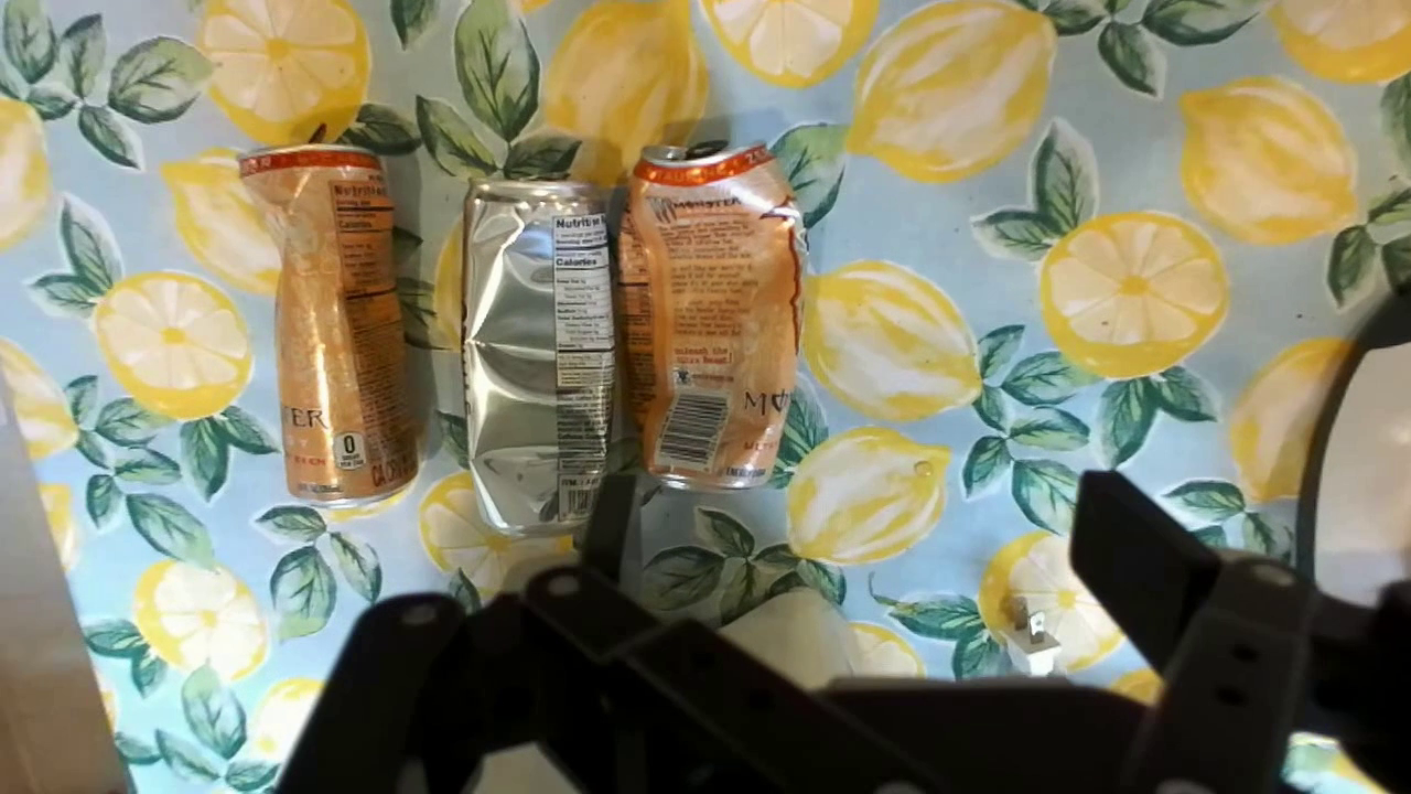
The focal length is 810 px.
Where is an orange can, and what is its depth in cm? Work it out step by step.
Pixel: (343, 319)
Opposite edges: (310, 145), (362, 500)
Apparent size = sqrt((362 - 310)**2 + (500 - 145)**2) = 359 px
Actual size ~ 15.2 cm
Depth = focal length * actual size / apparent size = 810 * 15.2 / 359 = 34.3 cm
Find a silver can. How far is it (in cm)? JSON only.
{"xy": [537, 354], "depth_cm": 34.6}
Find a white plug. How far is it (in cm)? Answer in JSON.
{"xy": [1032, 646], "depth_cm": 39.1}
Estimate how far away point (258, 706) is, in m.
0.463
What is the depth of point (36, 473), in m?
0.433
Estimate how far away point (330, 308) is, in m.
0.336
